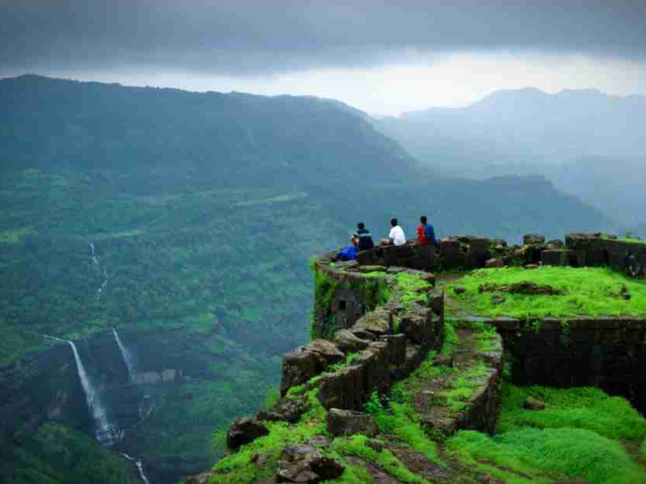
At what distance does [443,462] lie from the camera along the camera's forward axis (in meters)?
9.04

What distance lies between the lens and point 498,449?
1008 cm

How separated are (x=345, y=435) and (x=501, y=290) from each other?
1132 cm

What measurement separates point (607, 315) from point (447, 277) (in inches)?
306

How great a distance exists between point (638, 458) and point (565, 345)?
481 cm

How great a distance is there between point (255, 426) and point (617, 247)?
60.6 feet

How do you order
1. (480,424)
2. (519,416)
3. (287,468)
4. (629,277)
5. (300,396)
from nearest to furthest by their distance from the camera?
1. (287,468)
2. (300,396)
3. (480,424)
4. (519,416)
5. (629,277)

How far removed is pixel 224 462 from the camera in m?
7.83

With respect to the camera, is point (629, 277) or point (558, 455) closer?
point (558, 455)

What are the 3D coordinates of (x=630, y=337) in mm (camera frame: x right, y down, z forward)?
(6980, 2170, 16258)

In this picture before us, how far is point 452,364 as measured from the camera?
44.3 feet

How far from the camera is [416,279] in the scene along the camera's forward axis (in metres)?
18.1

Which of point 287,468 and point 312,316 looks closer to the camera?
point 287,468

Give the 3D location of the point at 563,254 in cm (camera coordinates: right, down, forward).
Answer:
(815, 43, 2433)

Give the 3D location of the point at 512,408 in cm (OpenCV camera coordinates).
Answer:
(381, 337, 1454)

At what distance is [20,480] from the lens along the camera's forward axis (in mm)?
79899

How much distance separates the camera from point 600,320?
16222mm

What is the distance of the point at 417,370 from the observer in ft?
42.6

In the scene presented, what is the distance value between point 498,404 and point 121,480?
246 ft

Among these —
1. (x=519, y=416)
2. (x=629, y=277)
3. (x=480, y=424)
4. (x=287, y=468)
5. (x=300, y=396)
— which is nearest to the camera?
(x=287, y=468)

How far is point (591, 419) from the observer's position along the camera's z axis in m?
13.9

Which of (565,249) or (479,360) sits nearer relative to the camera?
(479,360)

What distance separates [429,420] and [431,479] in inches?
85.0
